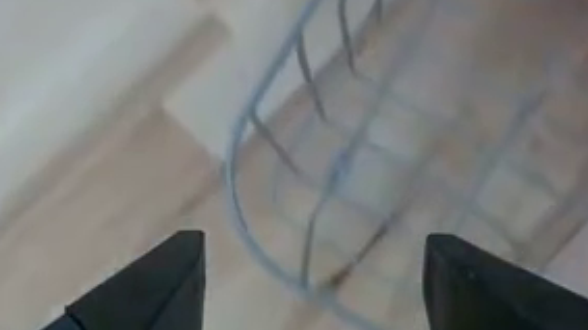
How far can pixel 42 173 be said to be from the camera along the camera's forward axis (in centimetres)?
33.2

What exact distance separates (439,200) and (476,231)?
24 millimetres

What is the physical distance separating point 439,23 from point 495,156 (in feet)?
0.239

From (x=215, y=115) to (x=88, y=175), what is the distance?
7.1 cm

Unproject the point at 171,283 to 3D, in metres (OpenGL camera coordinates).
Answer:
(-0.015, -0.015, -0.084)

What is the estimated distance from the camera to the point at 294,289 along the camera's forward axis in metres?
0.334

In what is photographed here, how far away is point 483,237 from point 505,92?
0.074 meters

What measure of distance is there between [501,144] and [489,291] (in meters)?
0.272

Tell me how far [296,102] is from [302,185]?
4.2 centimetres

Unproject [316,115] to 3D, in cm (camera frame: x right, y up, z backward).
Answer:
(1.1, 2.5, -34.0)

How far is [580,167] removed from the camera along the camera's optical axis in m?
0.343

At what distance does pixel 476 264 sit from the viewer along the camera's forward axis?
9.2cm

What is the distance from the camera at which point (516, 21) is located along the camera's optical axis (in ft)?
1.137

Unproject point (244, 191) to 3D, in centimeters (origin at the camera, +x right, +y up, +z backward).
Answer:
(-2.5, -1.3, -33.6)

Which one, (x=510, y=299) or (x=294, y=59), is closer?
(x=510, y=299)

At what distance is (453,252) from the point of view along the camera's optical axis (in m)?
0.099

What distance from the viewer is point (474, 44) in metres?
0.345

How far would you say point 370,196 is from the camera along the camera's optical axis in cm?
33.8

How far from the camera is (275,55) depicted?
34.1cm

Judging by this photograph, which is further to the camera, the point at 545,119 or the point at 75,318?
the point at 545,119

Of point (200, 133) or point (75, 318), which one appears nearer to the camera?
point (75, 318)
